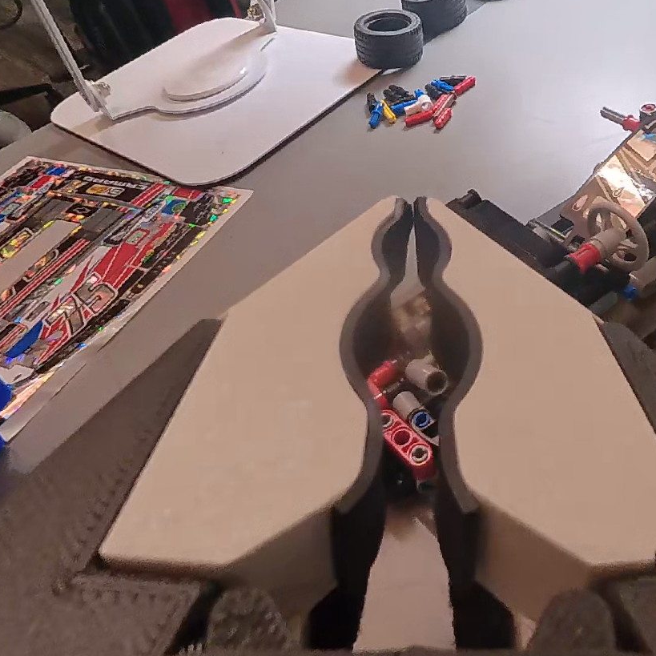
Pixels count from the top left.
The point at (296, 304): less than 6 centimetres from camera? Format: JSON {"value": false}
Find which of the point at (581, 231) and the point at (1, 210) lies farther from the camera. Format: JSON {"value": "point at (1, 210)"}
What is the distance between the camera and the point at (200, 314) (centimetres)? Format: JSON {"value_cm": 29.7}
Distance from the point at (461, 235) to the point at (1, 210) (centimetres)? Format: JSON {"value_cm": 37.7}
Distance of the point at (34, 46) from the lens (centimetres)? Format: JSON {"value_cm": 293.7}
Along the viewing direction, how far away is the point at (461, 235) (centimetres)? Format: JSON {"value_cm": 11.3}
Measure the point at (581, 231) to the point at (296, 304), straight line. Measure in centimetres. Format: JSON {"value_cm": 12.8}
